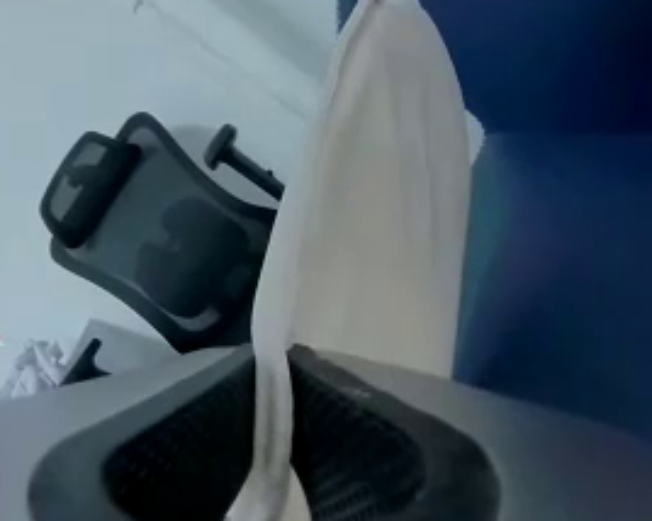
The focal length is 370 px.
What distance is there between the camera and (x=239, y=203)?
94.3 centimetres

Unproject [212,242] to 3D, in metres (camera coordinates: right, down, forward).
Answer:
(-0.302, -0.042, 0.950)

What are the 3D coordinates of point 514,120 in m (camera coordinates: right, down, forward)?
(0.232, -0.157, 0.396)

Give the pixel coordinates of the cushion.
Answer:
(378,195)

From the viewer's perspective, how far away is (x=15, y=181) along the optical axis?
2.802 feet

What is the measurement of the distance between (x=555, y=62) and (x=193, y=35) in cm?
68.3

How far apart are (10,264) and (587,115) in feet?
4.48

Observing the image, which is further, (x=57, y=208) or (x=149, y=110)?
(x=149, y=110)

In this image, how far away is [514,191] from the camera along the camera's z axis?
1.302 ft

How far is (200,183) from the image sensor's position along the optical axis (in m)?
0.93

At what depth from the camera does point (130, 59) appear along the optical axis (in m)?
0.92

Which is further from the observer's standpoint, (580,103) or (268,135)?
(268,135)

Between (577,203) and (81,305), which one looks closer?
(577,203)

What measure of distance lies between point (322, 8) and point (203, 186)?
55.2 cm

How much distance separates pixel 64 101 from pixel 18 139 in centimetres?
19.2

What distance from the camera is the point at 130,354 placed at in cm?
100.9

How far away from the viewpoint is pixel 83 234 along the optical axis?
89.0 cm

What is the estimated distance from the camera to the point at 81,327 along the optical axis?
1014mm
